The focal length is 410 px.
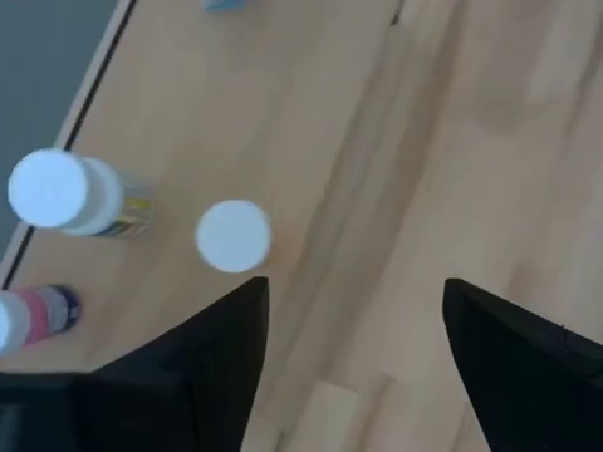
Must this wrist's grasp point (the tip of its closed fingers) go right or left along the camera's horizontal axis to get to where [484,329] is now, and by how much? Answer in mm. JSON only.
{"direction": "right", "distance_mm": 22}

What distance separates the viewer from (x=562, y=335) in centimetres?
7.1

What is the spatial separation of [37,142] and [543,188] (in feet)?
4.330

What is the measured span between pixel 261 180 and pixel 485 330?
0.255 meters

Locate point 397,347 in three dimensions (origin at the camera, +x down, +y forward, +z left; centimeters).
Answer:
(10.7, 35.4, -8.5)

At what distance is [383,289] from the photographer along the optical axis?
35.7cm

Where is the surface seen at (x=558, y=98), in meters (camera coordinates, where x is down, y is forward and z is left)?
(-0.120, 0.366, -0.241)

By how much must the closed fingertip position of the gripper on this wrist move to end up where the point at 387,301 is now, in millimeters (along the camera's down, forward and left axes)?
(47, 248, -60)

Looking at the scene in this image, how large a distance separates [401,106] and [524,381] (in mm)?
333

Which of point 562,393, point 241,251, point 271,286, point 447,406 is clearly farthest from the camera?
point 447,406

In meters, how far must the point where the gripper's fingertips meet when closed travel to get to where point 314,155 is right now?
0.227

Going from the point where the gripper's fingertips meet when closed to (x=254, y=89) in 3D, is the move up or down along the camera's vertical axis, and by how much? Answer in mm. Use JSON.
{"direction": "up", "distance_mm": 128}

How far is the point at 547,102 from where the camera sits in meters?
0.366

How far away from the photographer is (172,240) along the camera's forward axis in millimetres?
319

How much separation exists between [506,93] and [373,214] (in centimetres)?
17.0

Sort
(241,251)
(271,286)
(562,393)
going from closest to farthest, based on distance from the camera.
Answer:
1. (562,393)
2. (241,251)
3. (271,286)

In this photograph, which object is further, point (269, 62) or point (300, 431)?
point (300, 431)

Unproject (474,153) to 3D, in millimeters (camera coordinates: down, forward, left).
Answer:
(-66, 364, -159)

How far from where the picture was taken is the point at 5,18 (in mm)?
1237

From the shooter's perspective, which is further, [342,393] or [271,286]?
[342,393]

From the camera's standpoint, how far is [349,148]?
1.204ft

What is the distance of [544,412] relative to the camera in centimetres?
6.5

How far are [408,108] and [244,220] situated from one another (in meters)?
0.205

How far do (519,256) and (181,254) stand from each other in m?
0.292

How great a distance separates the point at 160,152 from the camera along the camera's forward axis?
32.3 cm

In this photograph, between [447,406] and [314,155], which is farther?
[447,406]

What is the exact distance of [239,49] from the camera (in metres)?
0.328
